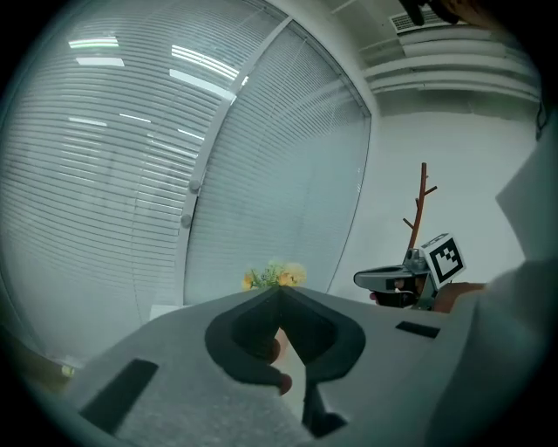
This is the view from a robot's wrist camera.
Input: If I'm looking through this camera, how far away is the point at (329, 127), in inches? Number only.
Output: 25.3
Input: What's the distance to the flowers at (275, 276) from the camera position, in inches? Number only.
Output: 12.3
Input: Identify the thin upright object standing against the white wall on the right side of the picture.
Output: A brown, branch-like stick
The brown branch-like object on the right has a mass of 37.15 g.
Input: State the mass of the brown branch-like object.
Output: The brown branch-like object has a mass of 37.15 g.
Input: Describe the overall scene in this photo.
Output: A wide, fisheye view from a gripper shows its dark jaws in the foreground in a room with large glass panels backed by blinds. A bunch of blooms is visible beyond the jaws, and on the right another gripper-like device with a black-and-white marker is near a brown branch. White walls and pipes near the ceiling are visible at the upper right.
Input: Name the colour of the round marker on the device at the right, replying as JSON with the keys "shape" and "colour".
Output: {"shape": "square, not round", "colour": "black and white"}
